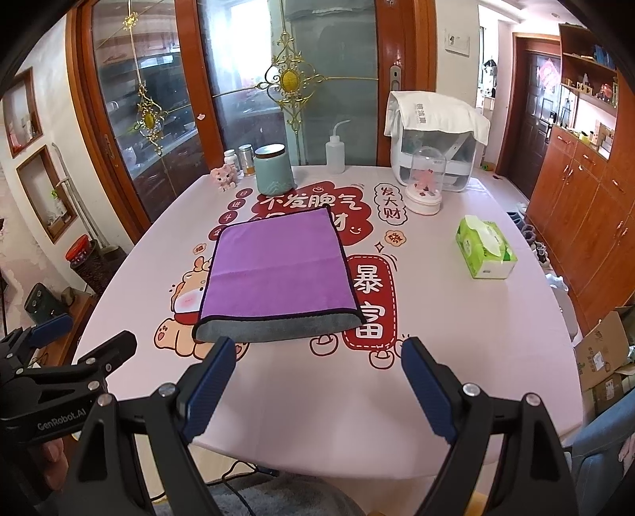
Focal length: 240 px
The spot at pixel (302, 149) is more remote from the camera than the spot at pixel (393, 304) by 43 centimetres.
From the lens, the spot at pixel (118, 236) is about 122 centimetres away.
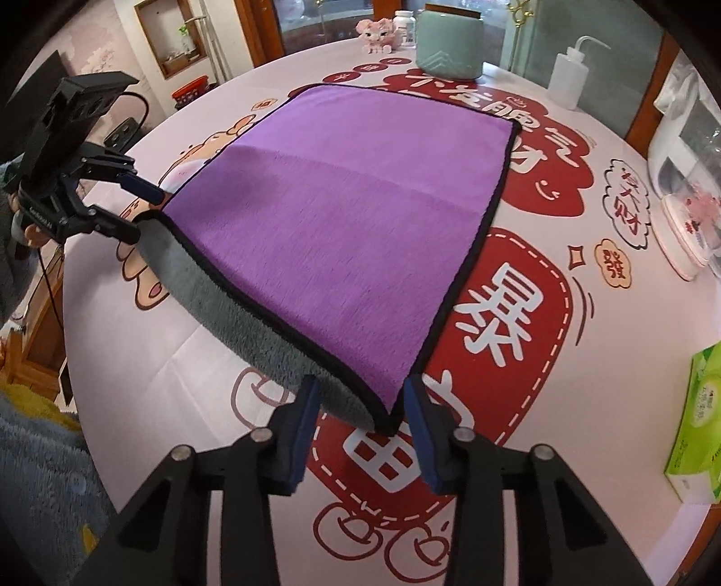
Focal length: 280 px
The spot at pixel (312, 263) is more remote from the camera than the spot at pixel (282, 378) by 4 centimetres.
From the lens, the spot at pixel (422, 168) is about 21 centimetres away.
